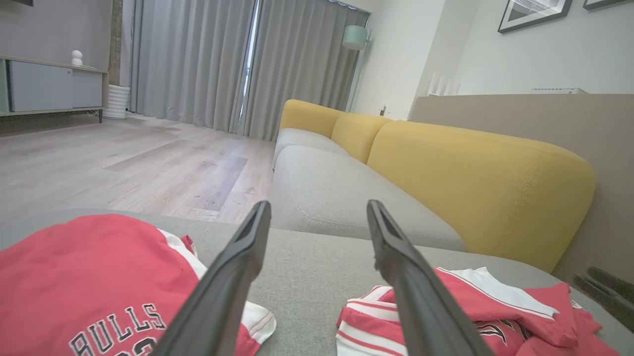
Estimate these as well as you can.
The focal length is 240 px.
I need the depth offset of the jersey located at (x=545, y=317) relative to the shorts located at (x=89, y=277), please. (in m)
0.11 meters
Which has the lower depth value, pixel (x=526, y=308) or pixel (x=324, y=85)?
pixel (x=526, y=308)
Determine whether pixel (x=278, y=219) is located at a distance greater than 1.1 meters from the camera.
nope
